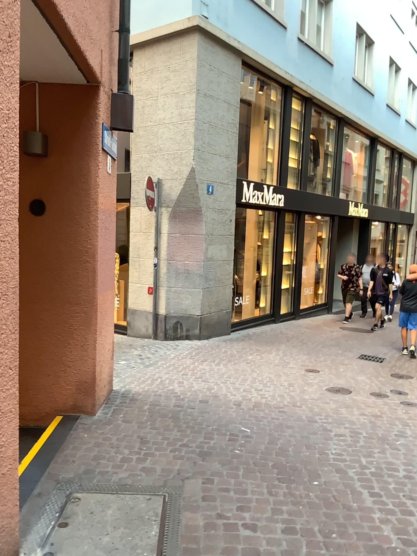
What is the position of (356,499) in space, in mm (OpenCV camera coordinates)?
(878, 1318, 3002)

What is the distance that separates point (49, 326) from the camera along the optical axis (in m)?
4.14

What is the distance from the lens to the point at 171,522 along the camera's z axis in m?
2.63

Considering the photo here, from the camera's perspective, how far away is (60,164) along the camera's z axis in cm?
401

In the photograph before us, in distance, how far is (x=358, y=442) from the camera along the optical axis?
393 centimetres

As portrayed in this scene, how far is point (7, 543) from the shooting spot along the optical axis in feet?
7.04

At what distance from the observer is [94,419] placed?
13.5 feet

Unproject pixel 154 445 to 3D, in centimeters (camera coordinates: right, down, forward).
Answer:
(-39, 122, 366)

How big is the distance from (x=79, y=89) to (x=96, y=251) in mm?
1329

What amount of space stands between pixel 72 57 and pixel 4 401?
2.32m

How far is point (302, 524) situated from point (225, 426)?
5.00 ft

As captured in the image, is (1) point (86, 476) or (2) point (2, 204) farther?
(1) point (86, 476)

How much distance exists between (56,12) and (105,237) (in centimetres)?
214

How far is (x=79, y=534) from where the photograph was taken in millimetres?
2481

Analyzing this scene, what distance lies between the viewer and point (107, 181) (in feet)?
14.4

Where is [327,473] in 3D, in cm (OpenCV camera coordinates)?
(79, 130, 334)

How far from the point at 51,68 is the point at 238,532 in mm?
3227

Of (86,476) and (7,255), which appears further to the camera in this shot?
(86,476)

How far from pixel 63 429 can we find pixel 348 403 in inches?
108

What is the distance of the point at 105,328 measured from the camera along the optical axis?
15.5 ft
